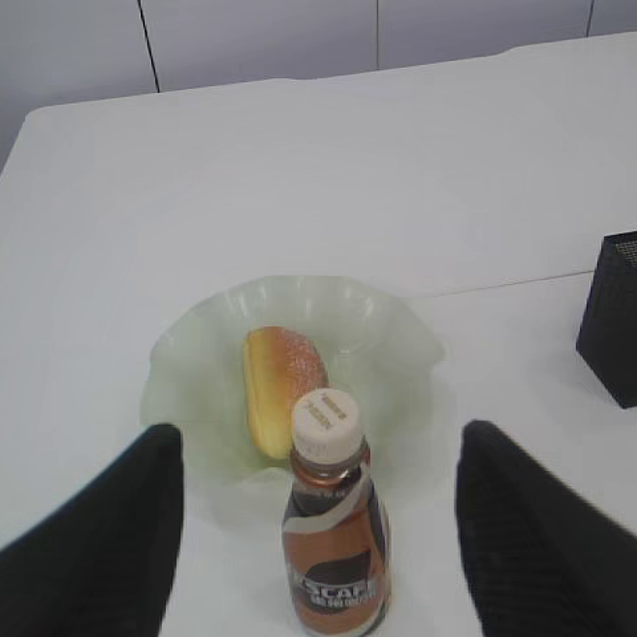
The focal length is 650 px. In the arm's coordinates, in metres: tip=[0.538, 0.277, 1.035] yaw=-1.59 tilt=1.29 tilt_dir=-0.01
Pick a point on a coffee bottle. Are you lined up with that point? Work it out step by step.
Coffee bottle: pixel (335, 523)
Spot straight below the gripper: below the picture
Error right in the picture: about 0.004 m
Error up in the picture: about 0.102 m
Picture right, in the arm's axes = (cos(yaw), sin(yaw)) = (cos(-1.59), sin(-1.59)) = (-0.019, -1.000)
Picture up, in the arm's axes = (-sin(yaw), cos(yaw)) = (1.000, -0.019)
Move = error right * picture right + error up * picture up = 0.004 * (-0.019, -1.000) + 0.102 * (1.000, -0.019) = (0.102, -0.006) m
Goal = tip + move = (0.538, 0.277) + (0.102, -0.006) = (0.640, 0.271) m
Distance to move = sqrt(0.102^2 + (-0.006)^2) = 0.102 m
Lined up (within 0.02 m)? 0.102 >= 0.02, so no
